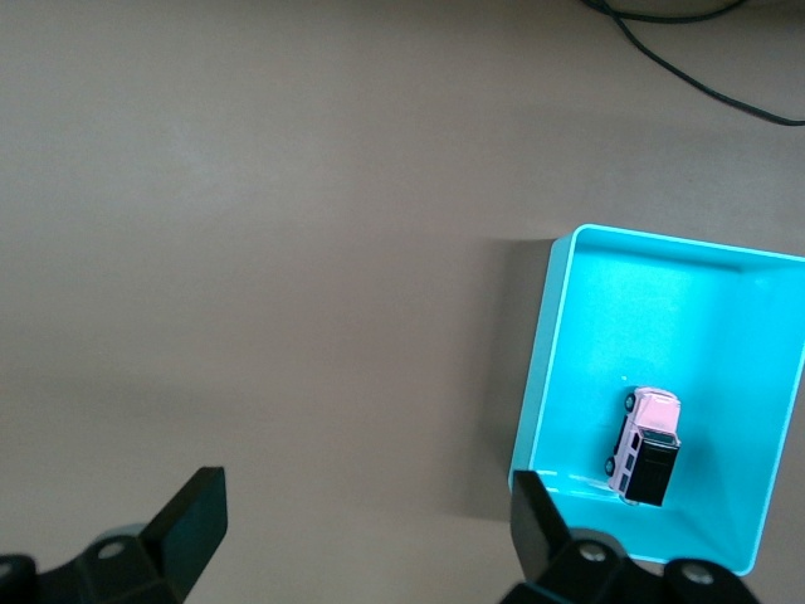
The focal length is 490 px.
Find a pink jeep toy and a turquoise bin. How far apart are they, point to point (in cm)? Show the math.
Pink jeep toy: pixel (642, 464), depth ≈ 52.9 cm
Turquoise bin: pixel (697, 320), depth ≈ 55.8 cm
Offset in the image plane ≈ 17.6 cm
Depth offset = 55.8 - 52.9 = 2.9 cm
Distance = sqrt(offset in the image plane^2 + depth offset^2) = sqrt(17.6^2 + 2.9^2) = 17.8 cm
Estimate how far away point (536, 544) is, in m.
0.120
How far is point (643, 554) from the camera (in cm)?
48.2
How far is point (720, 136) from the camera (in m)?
0.538
